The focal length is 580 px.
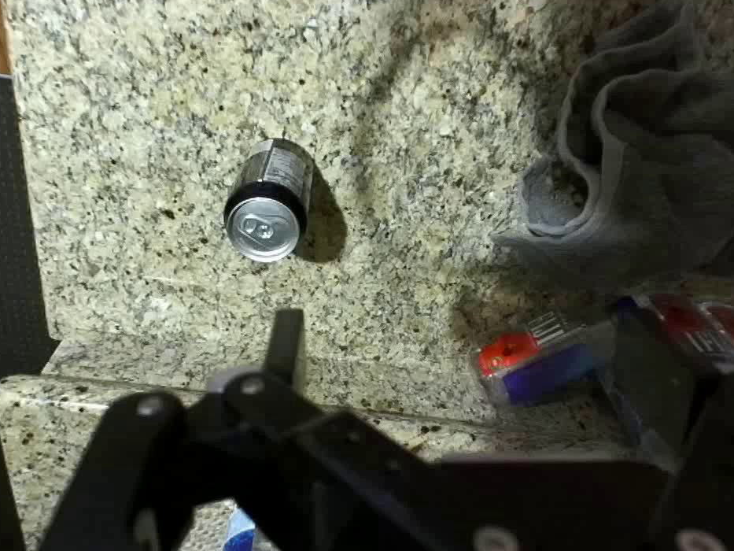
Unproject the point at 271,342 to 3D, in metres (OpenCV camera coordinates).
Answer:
(-0.023, 0.016, 0.139)

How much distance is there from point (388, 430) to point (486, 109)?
31.8 centimetres

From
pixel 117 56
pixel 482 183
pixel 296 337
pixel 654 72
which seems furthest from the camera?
pixel 482 183

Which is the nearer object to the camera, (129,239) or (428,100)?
(428,100)

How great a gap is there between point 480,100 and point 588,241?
15.7 cm

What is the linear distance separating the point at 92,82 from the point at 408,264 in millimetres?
334

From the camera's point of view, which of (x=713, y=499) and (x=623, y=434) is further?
(x=623, y=434)

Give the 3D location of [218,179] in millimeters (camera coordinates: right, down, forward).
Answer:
(-139, -90, 537)

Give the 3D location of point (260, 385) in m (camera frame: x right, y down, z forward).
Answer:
(-0.021, 0.022, 0.115)

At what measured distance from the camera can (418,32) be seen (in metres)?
0.476

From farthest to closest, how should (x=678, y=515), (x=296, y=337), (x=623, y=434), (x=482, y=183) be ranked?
(x=623, y=434) > (x=482, y=183) > (x=296, y=337) > (x=678, y=515)

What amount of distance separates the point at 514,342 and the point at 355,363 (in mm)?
179

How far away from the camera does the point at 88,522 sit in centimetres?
8.0

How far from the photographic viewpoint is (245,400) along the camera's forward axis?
11.1cm

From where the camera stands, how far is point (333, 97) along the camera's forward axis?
0.501 meters

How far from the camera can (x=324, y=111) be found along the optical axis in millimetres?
507

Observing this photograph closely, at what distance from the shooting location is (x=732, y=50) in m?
0.491

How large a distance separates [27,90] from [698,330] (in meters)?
0.649

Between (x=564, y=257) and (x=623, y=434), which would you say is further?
(x=623, y=434)

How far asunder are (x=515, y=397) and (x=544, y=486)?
56.5cm

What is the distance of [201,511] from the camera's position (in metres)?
0.612

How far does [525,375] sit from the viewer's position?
617 millimetres

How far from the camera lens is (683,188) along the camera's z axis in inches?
17.98
